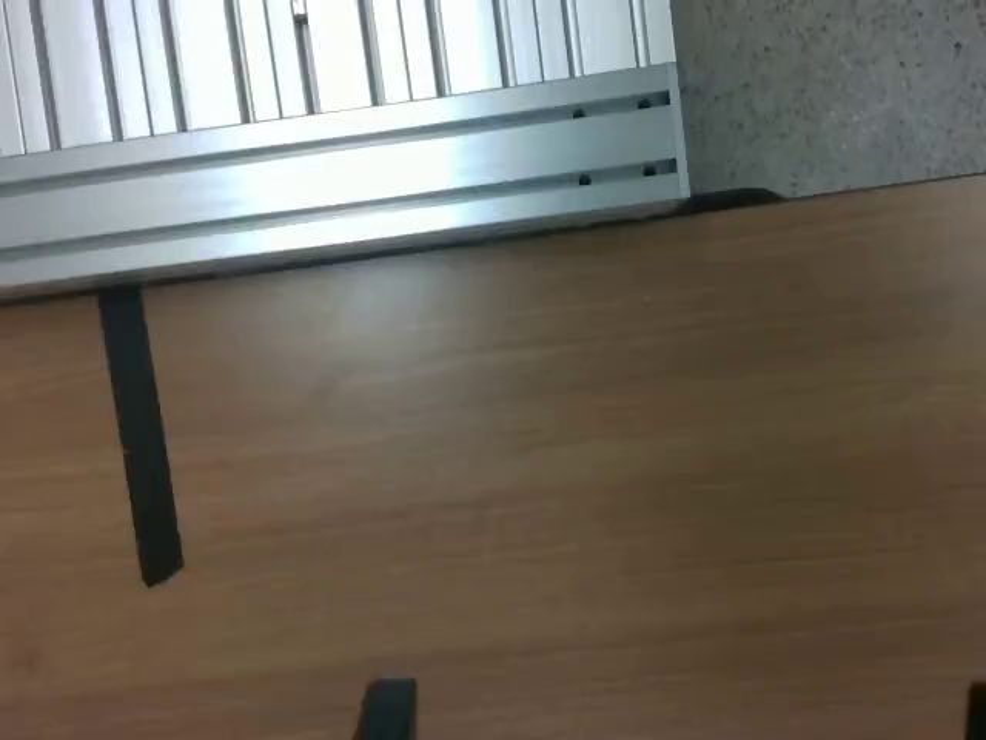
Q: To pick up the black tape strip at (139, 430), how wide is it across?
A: 2.4cm
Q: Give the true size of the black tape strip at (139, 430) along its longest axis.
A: 15.9cm
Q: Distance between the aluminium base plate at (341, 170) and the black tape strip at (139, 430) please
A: 17.9cm
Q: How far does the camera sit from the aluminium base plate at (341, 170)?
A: 46.0cm
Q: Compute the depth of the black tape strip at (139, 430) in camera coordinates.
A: 50.6cm
